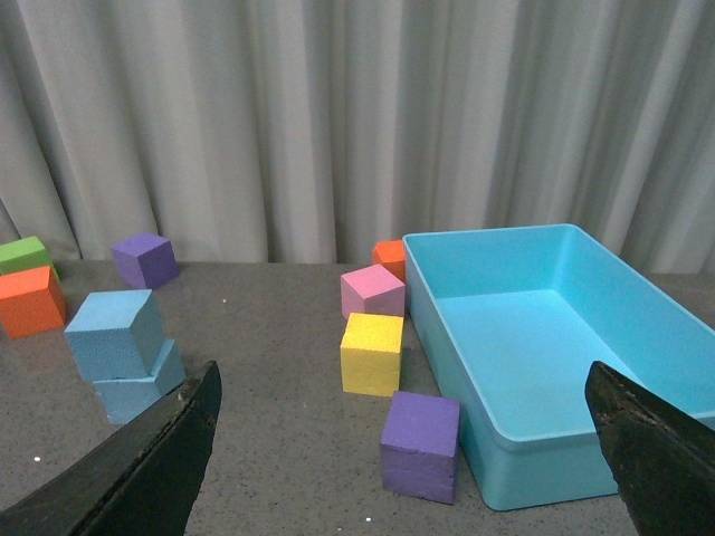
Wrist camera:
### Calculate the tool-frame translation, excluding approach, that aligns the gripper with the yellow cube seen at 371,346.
right 0.4 cm and down 21.2 cm

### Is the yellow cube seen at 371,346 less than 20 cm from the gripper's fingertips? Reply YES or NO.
NO

